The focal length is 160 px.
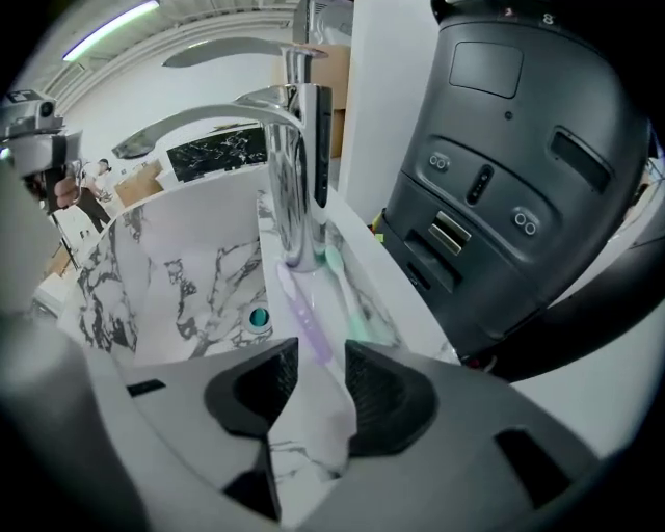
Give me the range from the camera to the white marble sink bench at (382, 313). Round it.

4 in.

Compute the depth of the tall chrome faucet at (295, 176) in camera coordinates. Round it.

4 in.

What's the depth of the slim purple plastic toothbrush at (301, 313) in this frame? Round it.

5 in.

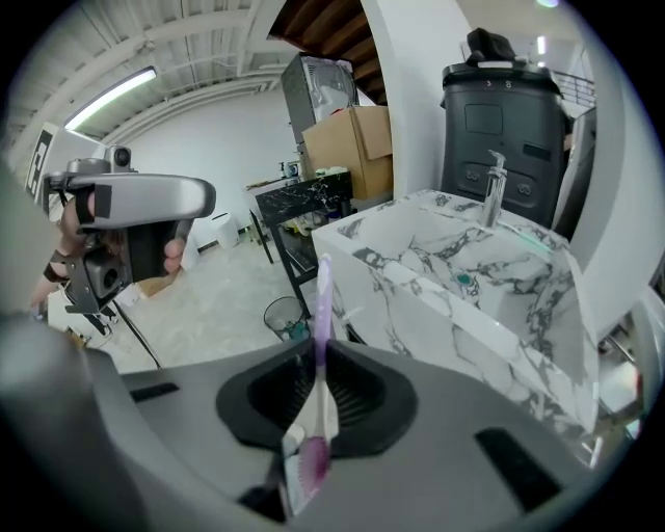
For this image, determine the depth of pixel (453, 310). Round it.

5 in.

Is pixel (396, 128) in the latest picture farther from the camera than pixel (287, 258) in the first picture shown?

Yes.

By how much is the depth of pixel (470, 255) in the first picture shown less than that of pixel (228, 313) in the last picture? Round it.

40 in.

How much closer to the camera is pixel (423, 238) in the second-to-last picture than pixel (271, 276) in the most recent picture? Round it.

48 in.

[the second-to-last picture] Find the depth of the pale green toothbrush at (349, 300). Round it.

5 in.

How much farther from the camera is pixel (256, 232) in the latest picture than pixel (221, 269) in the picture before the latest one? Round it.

87 in.

